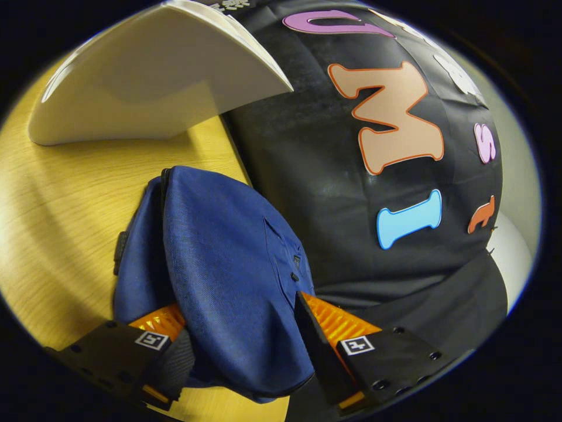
Question: I want the depth gap: how far behind the surface at (303, 146) is the surface at (342, 296)?
a) 319 millimeters b) 225 millimeters c) 453 millimeters d) 643 millimeters
Answer: b

Question: I want the depth gap: how far behind the surface at (110, 235) is the surface at (300, 195)?
a) 428 millimeters b) 832 millimeters c) 220 millimeters d) 1618 millimeters
Answer: a

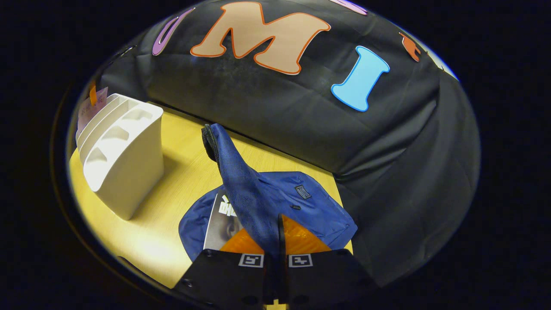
Question: I want the depth gap: how far behind the surface at (182, 195) is the surface at (178, 169)?
a) 71 millimeters b) 45 millimeters c) 18 millimeters d) 28 millimeters
Answer: b

Question: I want the depth gap: how far behind the surface at (174, 162) is the surface at (370, 220)?
a) 80 millimeters b) 312 millimeters c) 158 millimeters
Answer: b

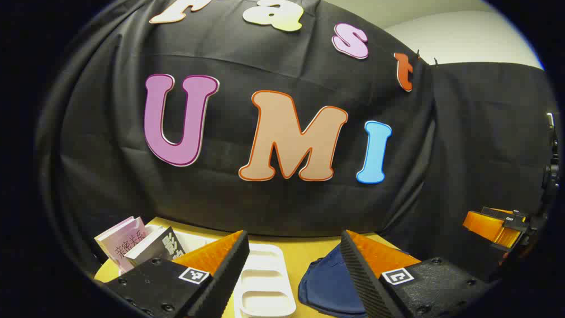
Question: I want the depth gap: how far behind the white bookshelf @ (266, 284) is the surface at (212, 115)?
a) 195 millimeters b) 424 millimeters
Answer: a

Question: I want the depth gap: how far behind the surface at (168, 68) is the surface at (288, 205)?
a) 78 millimeters b) 133 millimeters c) 229 millimeters d) 45 millimeters
Answer: c

